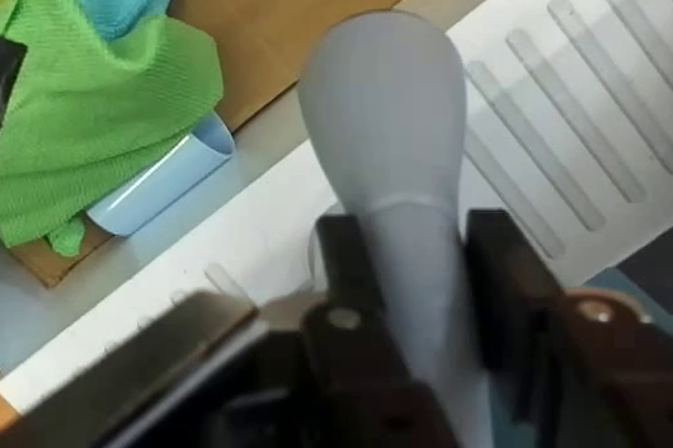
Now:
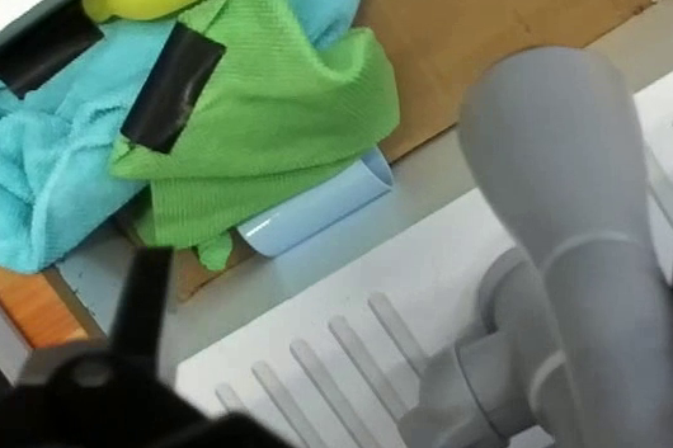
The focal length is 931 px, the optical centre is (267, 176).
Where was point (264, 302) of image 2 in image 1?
[115, 284]
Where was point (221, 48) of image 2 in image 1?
[23, 48]
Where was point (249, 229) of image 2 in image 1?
[99, 211]
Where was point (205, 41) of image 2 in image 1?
[6, 42]
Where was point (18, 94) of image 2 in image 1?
out of view
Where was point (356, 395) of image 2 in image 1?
hidden
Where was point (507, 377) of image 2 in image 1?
hidden
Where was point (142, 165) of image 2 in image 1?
out of view
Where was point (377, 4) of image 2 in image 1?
out of view
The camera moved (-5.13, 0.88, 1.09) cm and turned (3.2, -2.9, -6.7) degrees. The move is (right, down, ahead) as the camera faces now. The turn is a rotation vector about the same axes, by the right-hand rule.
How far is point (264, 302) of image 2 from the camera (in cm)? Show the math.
Match in image 1: (115, 284)
Lens distortion: small
Without the rotation = (115, 284) rotated by (-3.2, 2.9, 6.7) degrees = (147, 320)
Parallax in x = 147 − 264 = -117 px
Pixels from centre = 147 − 267 = -120 px
Depth = (focal length × move right − pixels from centre × move ahead) / parallax = (931 × (-5.13) − (-120) × 1.09) / (-117) = (-4776.03 − (-130.8)) / (-117) = -4645.23 / (-117) = 39.7 cm
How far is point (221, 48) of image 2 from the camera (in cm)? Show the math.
Match in image 1: (23, 48)
Lens distortion: small
Without the rotation = (23, 48) rotated by (-3.2, 2.9, 6.7) degrees = (87, 77)
Parallax in x = 87 − 221 = -134 px
Pixels from centre = 87 − 267 = -180 px
Depth = (focal length × move right − pixels from centre × move ahead) / parallax = (931 × (-5.13) − (-180) × 1.09) / (-134) = (-4776.03 − (-196.2)) / (-134) = -4579.83 / (-134) = 34.2 cm
